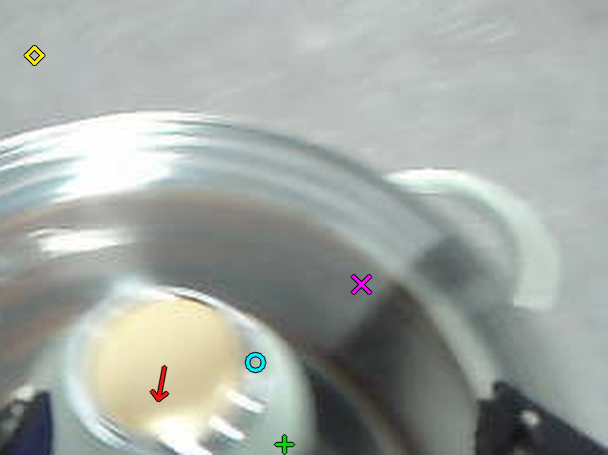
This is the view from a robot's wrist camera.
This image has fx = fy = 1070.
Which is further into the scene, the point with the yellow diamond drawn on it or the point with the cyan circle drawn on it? The point with the yellow diamond drawn on it.
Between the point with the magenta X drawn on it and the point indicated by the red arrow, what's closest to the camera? The point indicated by the red arrow.
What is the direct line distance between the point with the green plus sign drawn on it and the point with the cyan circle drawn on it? About 25 mm.
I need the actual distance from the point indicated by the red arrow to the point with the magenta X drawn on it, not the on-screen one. About 125 mm.
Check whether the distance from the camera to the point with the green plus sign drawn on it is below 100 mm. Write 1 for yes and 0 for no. 0
